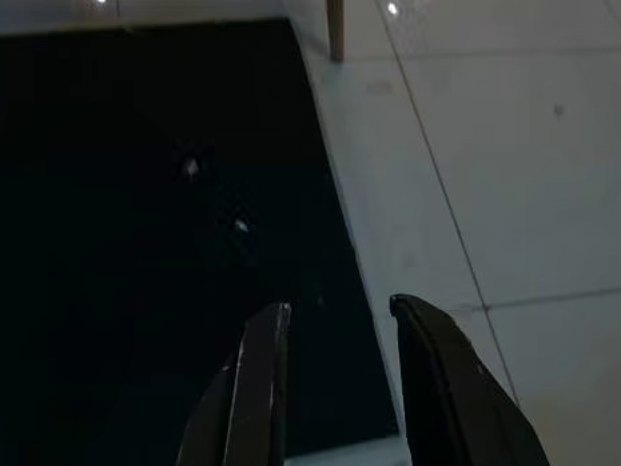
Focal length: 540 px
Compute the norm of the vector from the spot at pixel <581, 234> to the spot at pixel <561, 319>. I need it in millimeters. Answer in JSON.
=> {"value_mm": 168}
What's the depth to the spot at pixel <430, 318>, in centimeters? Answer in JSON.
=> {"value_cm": 9.7}
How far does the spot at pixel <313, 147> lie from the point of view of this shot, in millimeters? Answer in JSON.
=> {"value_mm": 958}
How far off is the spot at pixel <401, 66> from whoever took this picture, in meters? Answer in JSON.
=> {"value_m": 1.090}
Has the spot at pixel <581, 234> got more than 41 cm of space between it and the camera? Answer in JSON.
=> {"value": true}
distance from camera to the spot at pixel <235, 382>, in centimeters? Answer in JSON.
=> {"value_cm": 8.2}
